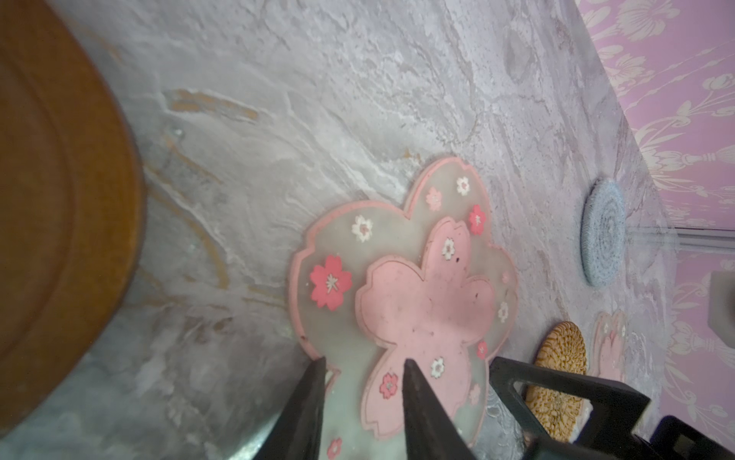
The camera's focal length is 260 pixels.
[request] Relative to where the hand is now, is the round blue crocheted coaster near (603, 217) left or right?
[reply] Confirmed: right.
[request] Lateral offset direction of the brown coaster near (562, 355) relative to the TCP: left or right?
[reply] Right, no doubt.
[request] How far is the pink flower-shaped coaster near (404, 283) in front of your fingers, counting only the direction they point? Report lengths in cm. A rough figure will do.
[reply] Still 3 centimeters.
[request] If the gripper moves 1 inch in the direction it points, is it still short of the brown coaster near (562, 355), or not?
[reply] yep
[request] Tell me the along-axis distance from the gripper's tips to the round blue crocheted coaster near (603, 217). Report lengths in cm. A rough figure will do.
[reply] Approximately 16 centimeters.
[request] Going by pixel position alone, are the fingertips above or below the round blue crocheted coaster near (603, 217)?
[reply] In the 2D image, the fingertips are below the round blue crocheted coaster near (603, 217).
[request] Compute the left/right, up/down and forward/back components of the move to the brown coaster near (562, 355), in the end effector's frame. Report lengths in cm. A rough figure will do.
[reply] Move the gripper 17 centimeters right, 10 centimeters down and 8 centimeters forward.
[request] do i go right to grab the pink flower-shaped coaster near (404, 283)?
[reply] yep
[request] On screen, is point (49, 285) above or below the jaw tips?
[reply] In the photo, point (49, 285) is above the jaw tips.
